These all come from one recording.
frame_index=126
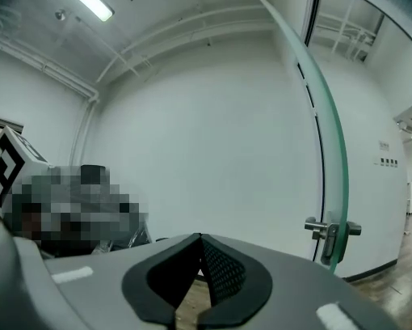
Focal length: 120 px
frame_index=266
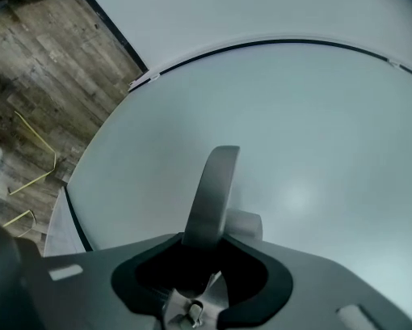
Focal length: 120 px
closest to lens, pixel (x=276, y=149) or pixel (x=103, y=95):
Pixel (x=276, y=149)
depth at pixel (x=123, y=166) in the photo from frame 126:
5.1 feet
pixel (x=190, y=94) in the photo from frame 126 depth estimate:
4.7 feet
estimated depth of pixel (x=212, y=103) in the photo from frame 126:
4.3 feet
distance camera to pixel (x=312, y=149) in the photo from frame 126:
2.9 feet
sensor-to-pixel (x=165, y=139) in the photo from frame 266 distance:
0.9 feet
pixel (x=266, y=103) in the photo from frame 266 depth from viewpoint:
0.7 feet
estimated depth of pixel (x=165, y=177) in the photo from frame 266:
0.7 feet
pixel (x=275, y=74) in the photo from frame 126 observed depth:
3.7 feet
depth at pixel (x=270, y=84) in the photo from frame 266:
0.8 feet
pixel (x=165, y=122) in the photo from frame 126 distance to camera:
4.8 feet
